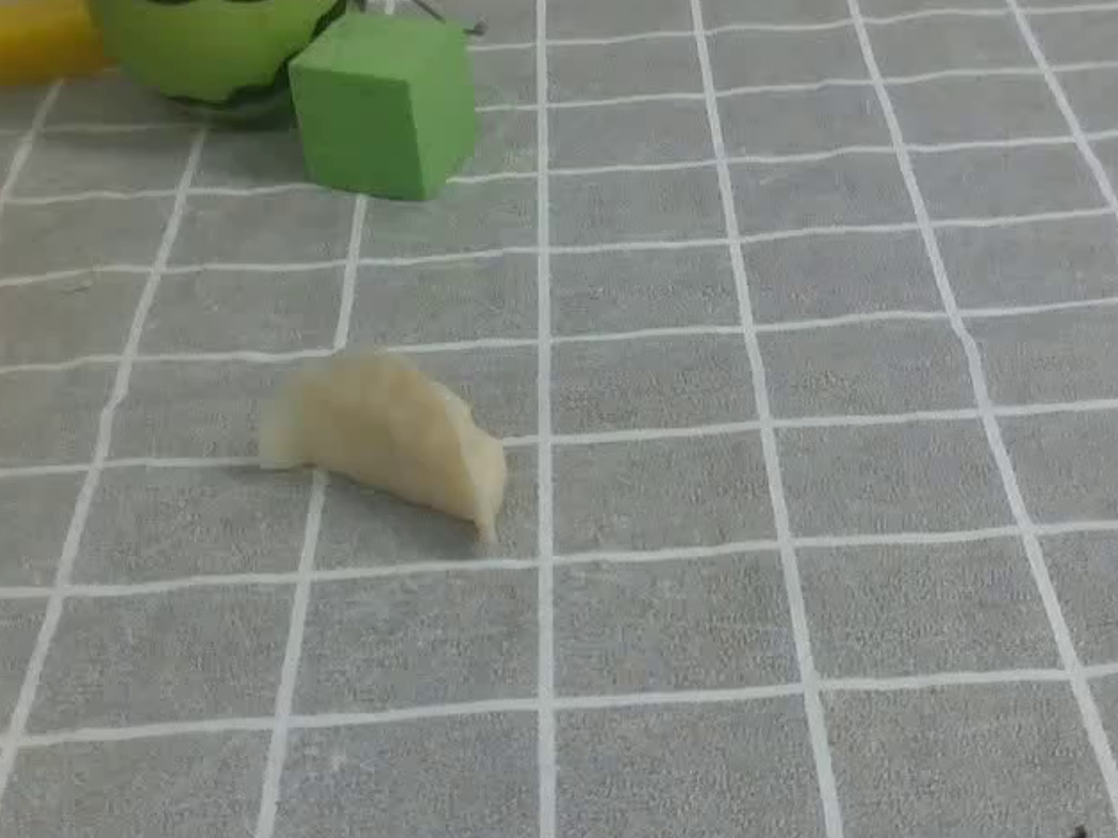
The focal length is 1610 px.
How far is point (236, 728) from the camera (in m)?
0.294
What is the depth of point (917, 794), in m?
0.276
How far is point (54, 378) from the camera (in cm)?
37.5
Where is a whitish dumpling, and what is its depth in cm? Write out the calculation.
Location: (362, 419)
Edge pixels: (279, 393), (505, 469)
Apparent size = √((505 - 279)² + (469 - 393)²) = 238 px
Real size ≈ 5.1 cm
Depth = focal length · real size / apparent size = 1610 · 5.1 / 238 = 34.5 cm
